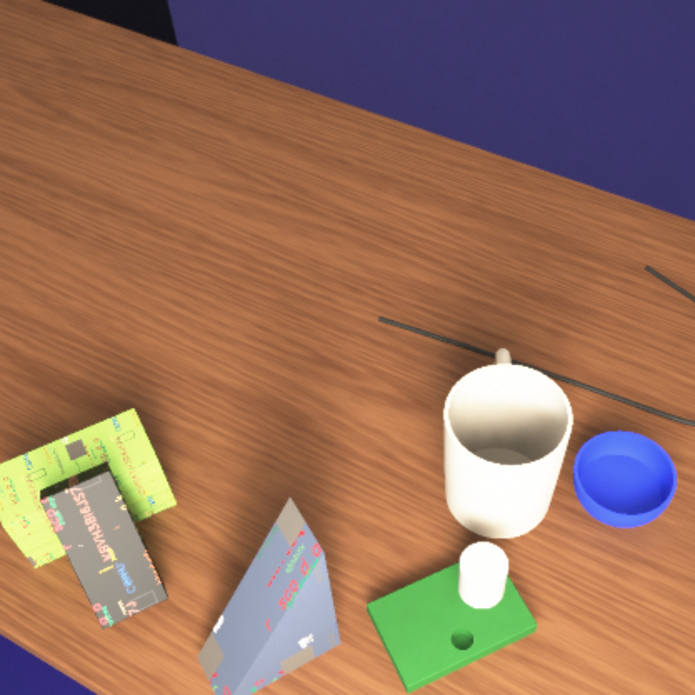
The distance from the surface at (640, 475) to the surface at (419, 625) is 21 centimeters.
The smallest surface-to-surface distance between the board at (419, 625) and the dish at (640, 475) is 8 centimeters.
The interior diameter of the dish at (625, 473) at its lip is 7 centimeters.
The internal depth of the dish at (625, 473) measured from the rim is 2 centimeters.
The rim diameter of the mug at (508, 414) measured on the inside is 8 centimeters.
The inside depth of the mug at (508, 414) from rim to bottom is 10 centimeters.
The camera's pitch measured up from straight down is 39°.
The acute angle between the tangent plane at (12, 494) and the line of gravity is 90°.
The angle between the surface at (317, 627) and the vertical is 0°.
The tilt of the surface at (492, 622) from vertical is 90°.
